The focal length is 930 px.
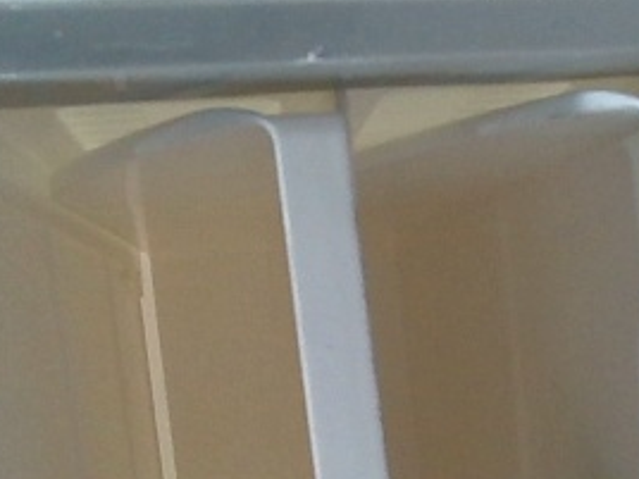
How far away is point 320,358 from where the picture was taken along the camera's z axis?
0.15 meters

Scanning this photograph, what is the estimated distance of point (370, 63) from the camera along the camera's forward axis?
0.15 metres

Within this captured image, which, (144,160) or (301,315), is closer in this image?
(301,315)

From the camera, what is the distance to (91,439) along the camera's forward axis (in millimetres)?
256

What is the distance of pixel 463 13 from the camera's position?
0.15 meters

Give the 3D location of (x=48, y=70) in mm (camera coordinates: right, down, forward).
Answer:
(-38, -24, 145)

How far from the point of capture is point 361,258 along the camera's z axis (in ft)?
0.50

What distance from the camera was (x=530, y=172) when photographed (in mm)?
233

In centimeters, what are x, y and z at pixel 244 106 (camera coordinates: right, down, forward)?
(-1.2, -2.2, 16.0)

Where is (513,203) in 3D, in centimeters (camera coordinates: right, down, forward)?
(5.4, -1.0, 25.6)

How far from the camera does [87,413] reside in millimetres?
259

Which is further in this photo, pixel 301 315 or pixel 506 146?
pixel 506 146

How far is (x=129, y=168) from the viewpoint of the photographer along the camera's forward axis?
20.2 centimetres

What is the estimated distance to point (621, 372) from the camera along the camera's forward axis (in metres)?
0.19

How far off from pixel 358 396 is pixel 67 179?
0.310 ft

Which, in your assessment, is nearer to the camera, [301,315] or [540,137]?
[301,315]

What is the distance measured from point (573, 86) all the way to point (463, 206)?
4.96 inches

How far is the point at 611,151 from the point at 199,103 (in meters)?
0.08

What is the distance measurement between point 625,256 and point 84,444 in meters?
0.15

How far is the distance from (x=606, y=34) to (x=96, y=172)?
10.9cm
